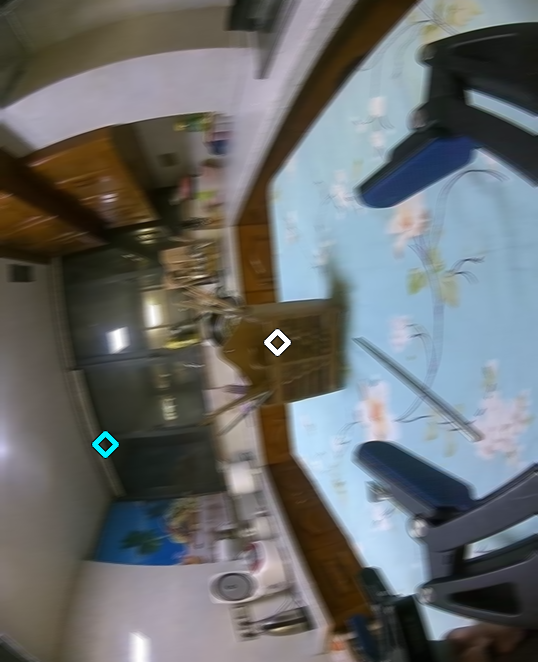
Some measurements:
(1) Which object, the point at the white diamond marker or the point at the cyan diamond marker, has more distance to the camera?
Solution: The point at the cyan diamond marker
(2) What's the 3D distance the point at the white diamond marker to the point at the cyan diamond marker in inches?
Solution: Roughly 89.8 inches
